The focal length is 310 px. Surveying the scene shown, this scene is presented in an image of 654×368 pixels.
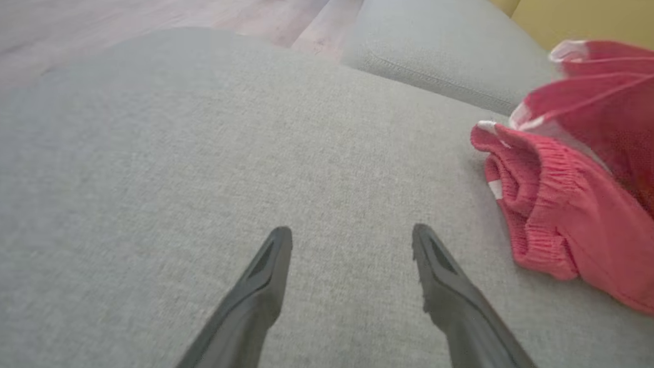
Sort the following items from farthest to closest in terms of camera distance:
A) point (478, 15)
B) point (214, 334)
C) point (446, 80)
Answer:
point (478, 15) → point (446, 80) → point (214, 334)

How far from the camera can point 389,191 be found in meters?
0.203

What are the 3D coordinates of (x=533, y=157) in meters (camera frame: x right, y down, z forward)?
(0.136, -0.018, 0.191)

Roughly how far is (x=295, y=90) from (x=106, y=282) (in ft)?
0.686

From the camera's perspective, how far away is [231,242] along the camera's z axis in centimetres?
15.7

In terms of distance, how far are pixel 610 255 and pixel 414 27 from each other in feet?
1.900

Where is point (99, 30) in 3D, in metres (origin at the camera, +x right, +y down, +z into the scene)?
(-0.764, -0.516, 1.088)

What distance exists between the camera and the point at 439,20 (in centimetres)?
68.7

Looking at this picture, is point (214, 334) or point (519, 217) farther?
point (519, 217)

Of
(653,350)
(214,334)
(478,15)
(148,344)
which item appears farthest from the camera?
(478,15)

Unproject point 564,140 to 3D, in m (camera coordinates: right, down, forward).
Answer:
(0.156, -0.029, 0.189)

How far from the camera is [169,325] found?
0.414ft

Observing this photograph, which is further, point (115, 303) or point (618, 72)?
point (618, 72)

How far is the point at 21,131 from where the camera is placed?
0.643ft

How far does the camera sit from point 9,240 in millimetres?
141

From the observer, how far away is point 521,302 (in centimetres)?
15.7

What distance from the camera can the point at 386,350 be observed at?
5.14 inches

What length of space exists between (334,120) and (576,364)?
8.79 inches

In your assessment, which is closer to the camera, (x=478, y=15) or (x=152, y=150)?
(x=152, y=150)

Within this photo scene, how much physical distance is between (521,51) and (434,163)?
24.82 inches

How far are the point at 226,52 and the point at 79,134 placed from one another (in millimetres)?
173

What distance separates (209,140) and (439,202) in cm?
15.9

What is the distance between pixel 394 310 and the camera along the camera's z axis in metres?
0.144
